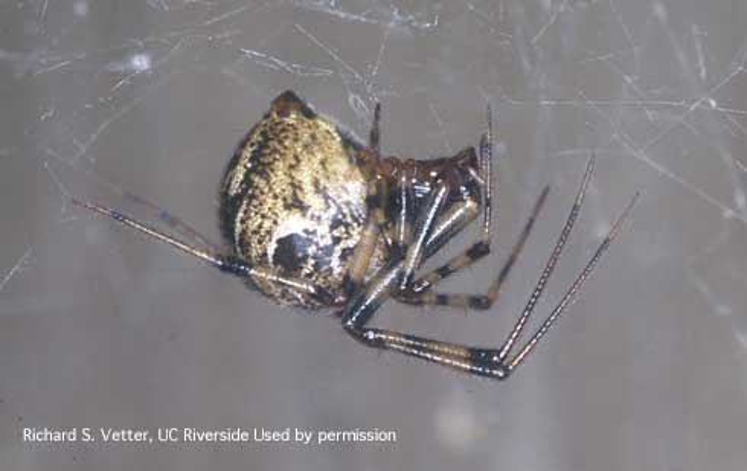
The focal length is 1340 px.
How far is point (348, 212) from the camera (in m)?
0.032
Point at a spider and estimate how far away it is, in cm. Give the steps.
Pixel: (366, 229)
Endpoints: (73, 201), (577, 288)
Apparent span = √((577 - 73)² + (288 - 201)²) = 511 px
True span ≈ 1.2 cm
Depth = focal length × true span / apparent span = 1340 × 1.2 / 511 = 3.1 cm
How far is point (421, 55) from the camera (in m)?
0.042
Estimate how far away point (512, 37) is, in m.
0.040
